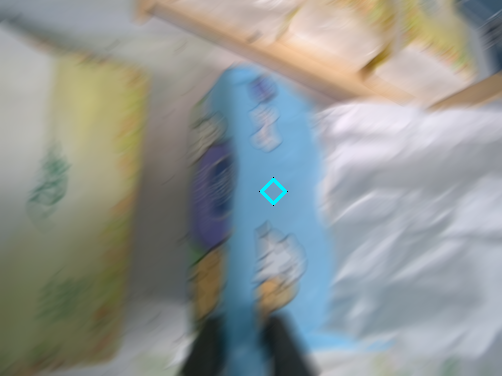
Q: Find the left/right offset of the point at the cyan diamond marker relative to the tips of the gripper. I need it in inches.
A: right by 0.5 inches
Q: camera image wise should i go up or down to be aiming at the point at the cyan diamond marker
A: up
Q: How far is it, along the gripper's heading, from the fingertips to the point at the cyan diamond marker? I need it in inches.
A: 1.0 inches
